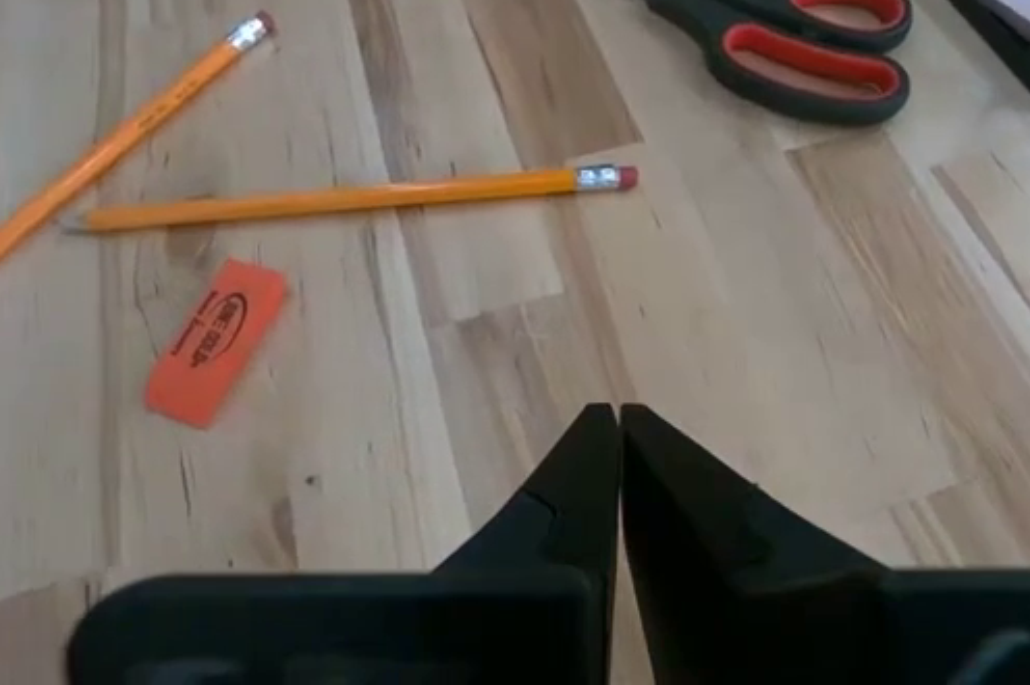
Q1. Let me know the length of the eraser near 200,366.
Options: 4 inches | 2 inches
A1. 2 inches

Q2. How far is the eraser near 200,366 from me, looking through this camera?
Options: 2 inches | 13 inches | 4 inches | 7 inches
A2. 7 inches

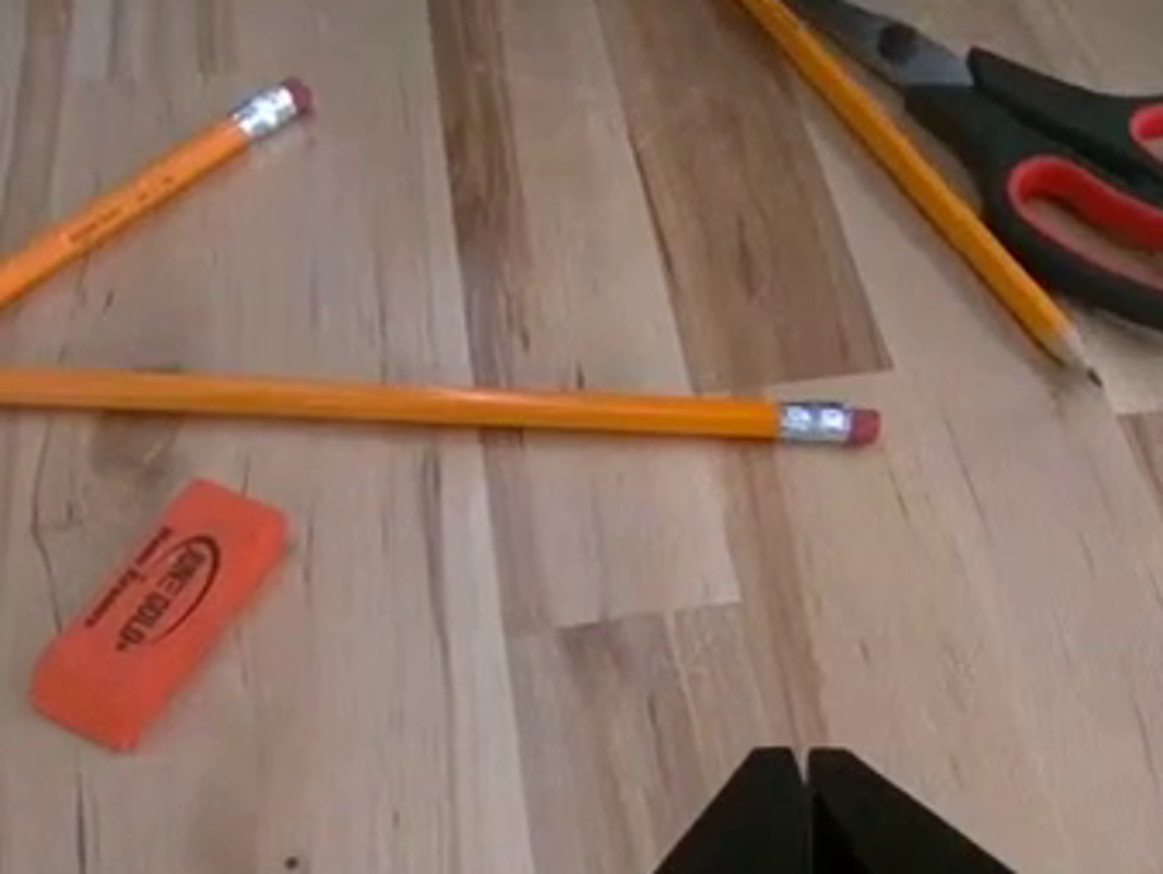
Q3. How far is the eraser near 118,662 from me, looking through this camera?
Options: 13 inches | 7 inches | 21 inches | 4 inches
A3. 7 inches

